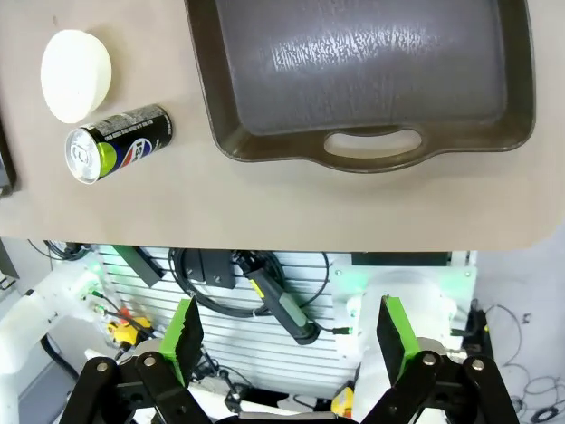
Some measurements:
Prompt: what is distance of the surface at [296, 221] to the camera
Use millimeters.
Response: Approximately 353 mm.

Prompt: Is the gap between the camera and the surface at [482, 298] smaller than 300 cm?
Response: Yes.

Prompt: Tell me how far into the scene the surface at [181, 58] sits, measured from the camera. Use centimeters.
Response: Approximately 31 cm.

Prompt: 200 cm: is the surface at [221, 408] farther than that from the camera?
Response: No.

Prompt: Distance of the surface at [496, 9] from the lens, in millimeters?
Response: Approximately 195 mm.

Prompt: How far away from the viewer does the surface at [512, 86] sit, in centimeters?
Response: Approximately 22 cm.

